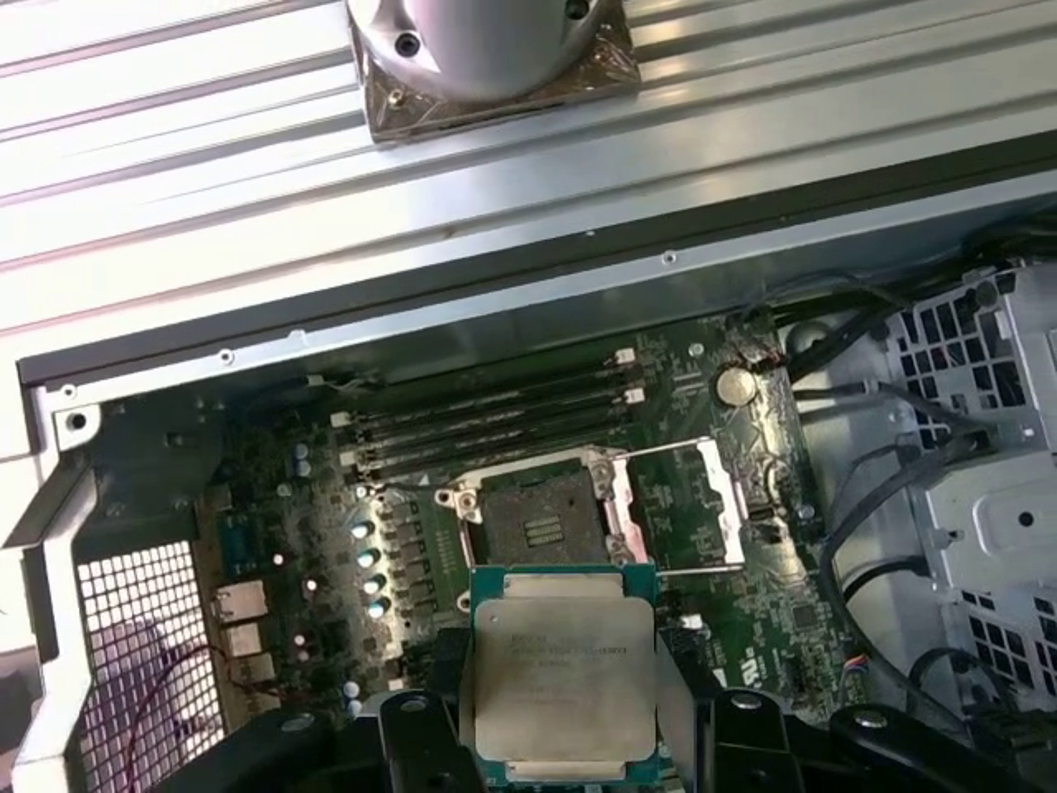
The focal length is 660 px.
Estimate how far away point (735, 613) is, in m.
0.335
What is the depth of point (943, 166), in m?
0.198
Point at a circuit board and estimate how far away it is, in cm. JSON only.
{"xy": [375, 488], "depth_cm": 34.1}
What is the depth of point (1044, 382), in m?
0.261
